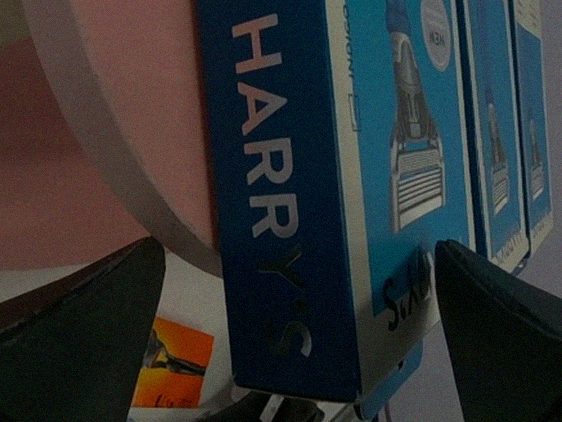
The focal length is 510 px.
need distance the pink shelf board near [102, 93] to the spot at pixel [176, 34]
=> around 1.0 inches
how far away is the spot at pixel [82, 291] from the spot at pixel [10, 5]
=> around 2.9 inches
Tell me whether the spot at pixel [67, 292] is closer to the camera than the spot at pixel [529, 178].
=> yes
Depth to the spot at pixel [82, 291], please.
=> around 4.1 inches
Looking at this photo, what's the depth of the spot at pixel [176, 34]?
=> around 4.5 inches
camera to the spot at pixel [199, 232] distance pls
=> around 4.7 inches
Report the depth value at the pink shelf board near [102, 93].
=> around 4.0 inches
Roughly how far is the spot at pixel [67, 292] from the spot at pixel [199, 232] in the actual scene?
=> around 1.2 inches
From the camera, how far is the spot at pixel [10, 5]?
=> around 4.9 inches
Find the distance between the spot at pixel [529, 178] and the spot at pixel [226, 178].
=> around 10.0 inches
